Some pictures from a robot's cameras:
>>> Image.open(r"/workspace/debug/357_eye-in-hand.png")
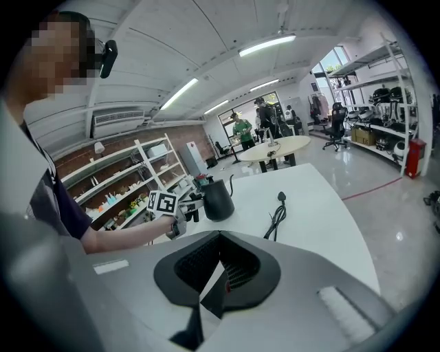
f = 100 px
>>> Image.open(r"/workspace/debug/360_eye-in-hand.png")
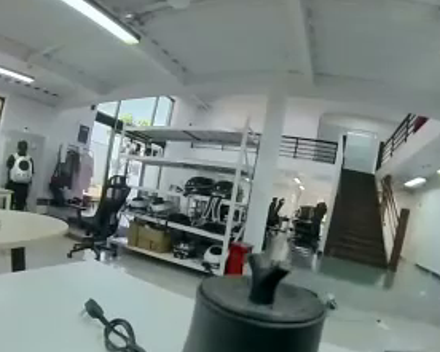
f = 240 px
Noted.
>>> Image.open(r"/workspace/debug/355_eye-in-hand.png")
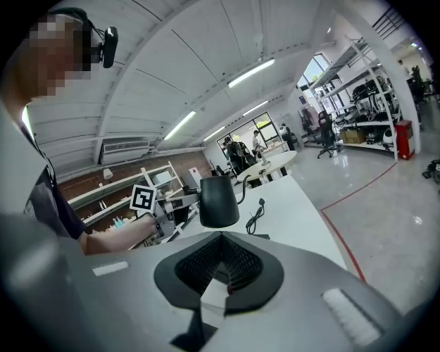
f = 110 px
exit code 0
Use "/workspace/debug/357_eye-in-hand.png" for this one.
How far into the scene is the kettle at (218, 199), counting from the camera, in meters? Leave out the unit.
0.41
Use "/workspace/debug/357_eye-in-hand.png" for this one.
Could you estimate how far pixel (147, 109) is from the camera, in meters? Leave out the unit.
2.32
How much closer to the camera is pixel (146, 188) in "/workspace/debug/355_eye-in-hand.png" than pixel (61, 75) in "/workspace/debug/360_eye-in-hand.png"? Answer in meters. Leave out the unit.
3.63
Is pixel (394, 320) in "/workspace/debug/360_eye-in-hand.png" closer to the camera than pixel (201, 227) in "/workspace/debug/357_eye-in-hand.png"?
nope
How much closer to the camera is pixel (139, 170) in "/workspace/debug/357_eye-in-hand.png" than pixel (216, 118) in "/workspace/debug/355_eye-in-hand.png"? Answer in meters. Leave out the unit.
1.72
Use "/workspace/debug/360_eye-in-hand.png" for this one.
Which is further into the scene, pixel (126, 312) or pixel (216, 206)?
pixel (216, 206)
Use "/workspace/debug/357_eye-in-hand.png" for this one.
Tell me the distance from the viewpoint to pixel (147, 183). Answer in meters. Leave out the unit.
2.65
